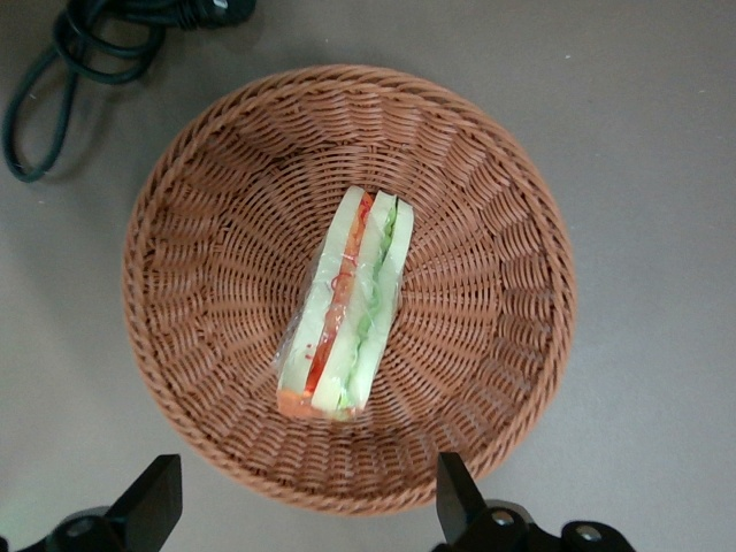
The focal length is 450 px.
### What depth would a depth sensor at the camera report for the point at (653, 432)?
33.6 cm

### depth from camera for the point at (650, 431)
33.6 cm

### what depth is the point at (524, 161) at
26.0 cm

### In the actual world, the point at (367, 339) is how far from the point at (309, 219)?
11.6 cm

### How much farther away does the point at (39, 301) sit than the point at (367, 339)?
12.6 cm

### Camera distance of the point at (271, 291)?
32.8 cm

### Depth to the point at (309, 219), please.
31.4 cm

